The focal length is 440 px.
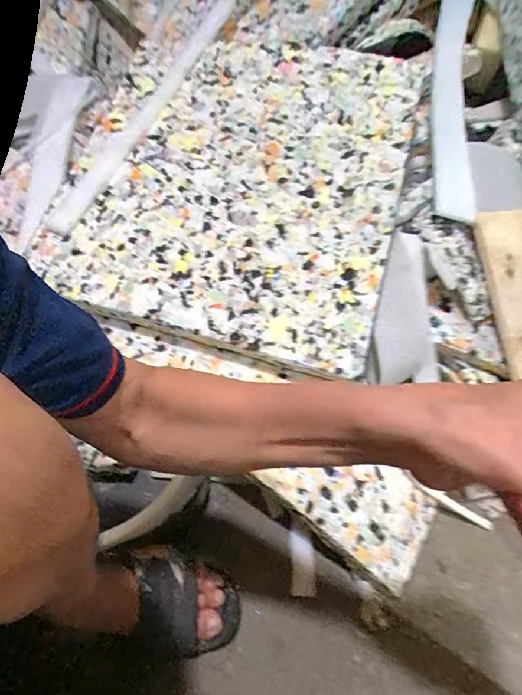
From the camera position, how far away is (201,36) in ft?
2.433

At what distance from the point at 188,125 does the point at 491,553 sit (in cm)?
75.9

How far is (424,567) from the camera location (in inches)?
22.99

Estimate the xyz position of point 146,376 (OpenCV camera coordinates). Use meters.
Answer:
(-0.089, 0.022, 0.342)

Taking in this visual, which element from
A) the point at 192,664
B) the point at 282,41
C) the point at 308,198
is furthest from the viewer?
the point at 282,41

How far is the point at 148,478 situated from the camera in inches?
26.47

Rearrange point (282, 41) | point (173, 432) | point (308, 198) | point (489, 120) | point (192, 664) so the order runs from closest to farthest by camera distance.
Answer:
point (173, 432) < point (192, 664) < point (308, 198) < point (282, 41) < point (489, 120)

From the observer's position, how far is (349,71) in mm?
671

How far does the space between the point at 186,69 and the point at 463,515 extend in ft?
2.632

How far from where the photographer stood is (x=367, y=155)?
24.78 inches

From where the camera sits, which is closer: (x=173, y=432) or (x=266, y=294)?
(x=173, y=432)

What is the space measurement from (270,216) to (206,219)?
0.294 feet

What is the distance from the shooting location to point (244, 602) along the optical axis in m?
0.566

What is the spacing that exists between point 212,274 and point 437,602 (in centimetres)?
51.4

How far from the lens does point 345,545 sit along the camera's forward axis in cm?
53.7

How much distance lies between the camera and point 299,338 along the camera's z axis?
573mm

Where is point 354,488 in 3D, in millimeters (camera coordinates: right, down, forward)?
(120, 180, 562)

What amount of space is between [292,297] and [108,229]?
276mm

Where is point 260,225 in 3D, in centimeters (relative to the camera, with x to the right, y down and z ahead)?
(0.0, -17.0, 61.1)

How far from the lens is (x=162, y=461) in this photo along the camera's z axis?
347 mm

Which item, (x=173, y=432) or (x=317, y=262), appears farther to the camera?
(x=317, y=262)

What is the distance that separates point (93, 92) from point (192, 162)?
418 mm

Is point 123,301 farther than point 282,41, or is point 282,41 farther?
point 282,41
